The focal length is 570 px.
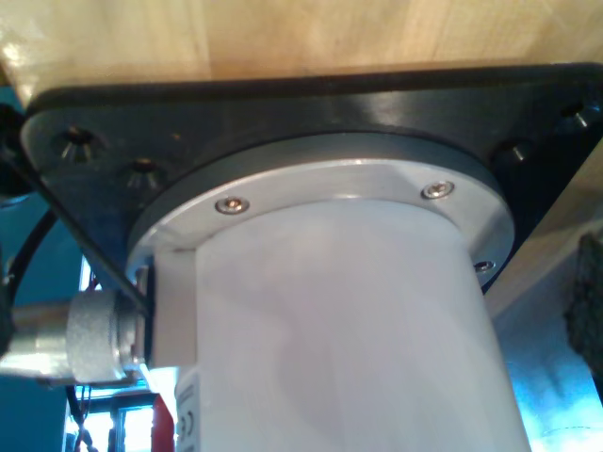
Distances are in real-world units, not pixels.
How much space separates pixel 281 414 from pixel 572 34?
0.366ft

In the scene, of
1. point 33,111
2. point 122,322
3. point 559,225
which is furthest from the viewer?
point 559,225

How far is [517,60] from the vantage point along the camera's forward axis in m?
0.138

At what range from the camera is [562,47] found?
0.137 metres

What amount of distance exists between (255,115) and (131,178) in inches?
1.51

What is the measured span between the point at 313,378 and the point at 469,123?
0.075 meters

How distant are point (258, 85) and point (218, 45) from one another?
0.013 m

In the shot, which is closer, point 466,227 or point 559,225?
point 466,227

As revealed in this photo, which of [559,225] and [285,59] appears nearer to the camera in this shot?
[285,59]

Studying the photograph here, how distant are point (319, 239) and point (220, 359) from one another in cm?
4.1

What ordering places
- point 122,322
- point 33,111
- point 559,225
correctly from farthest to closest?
point 559,225 > point 122,322 > point 33,111

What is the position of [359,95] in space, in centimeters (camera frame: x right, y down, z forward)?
(1.4, -3.1, 13.1)

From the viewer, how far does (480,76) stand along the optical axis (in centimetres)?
13.7

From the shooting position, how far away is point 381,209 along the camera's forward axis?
0.497 feet

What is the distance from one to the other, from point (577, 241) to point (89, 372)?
0.590ft

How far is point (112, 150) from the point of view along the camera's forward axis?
13.7cm

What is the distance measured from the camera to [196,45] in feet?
0.395

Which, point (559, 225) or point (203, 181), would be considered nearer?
point (203, 181)

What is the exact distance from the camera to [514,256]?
0.227 meters

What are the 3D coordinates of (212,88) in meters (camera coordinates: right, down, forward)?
(-0.019, -0.031, 0.129)

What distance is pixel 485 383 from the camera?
0.147 metres

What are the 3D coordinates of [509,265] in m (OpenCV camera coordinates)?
(0.085, 0.014, 0.233)

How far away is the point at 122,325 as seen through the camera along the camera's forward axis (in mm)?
161
